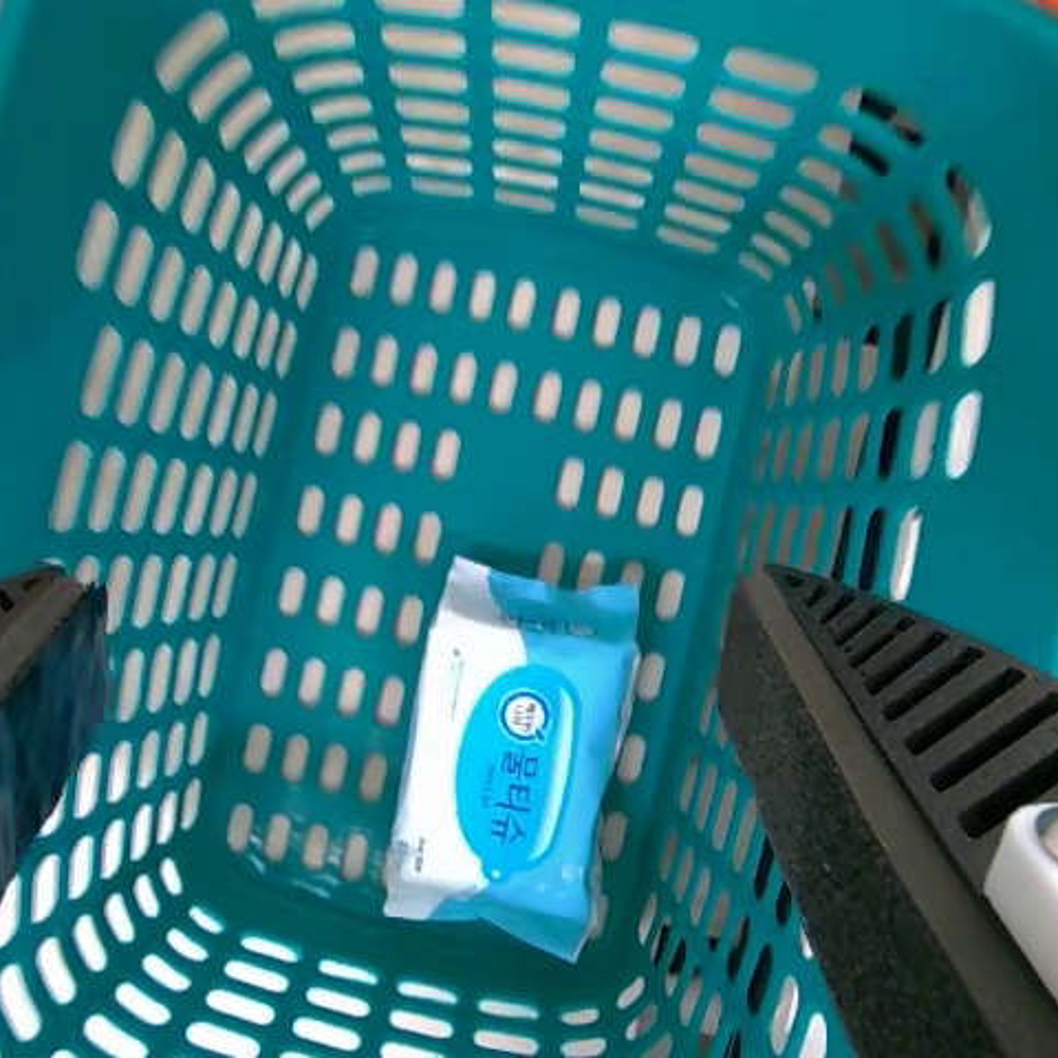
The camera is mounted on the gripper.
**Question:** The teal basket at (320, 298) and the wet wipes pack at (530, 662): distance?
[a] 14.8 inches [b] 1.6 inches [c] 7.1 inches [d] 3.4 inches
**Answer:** c

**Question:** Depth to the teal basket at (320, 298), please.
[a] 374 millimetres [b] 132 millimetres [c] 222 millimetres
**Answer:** a

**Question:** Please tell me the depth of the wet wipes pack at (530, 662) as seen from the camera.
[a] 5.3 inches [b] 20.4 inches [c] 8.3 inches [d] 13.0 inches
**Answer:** d

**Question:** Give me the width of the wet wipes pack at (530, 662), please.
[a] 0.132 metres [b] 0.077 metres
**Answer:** b

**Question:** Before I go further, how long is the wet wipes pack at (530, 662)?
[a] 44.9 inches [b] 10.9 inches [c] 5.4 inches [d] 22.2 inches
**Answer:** c

